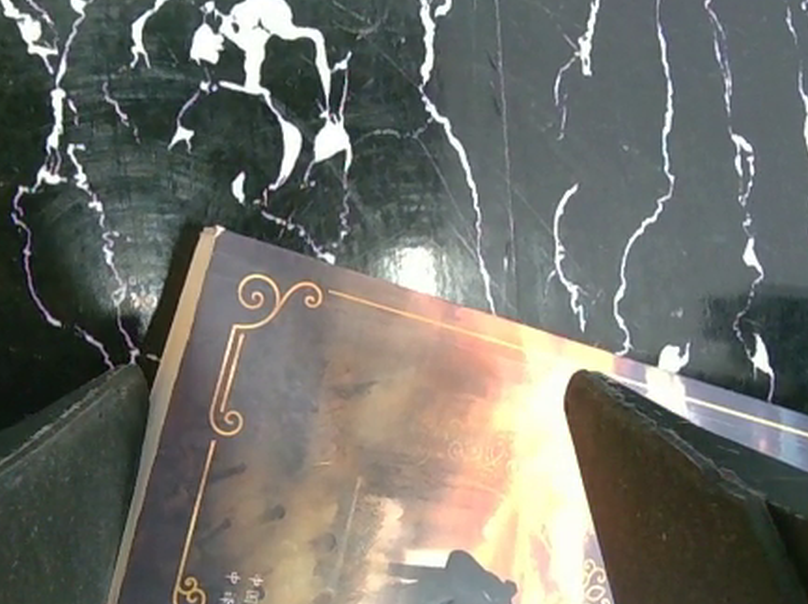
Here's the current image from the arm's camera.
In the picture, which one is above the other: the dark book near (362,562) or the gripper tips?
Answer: the gripper tips
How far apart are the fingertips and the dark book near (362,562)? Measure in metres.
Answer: 0.03
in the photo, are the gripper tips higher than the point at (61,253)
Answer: no
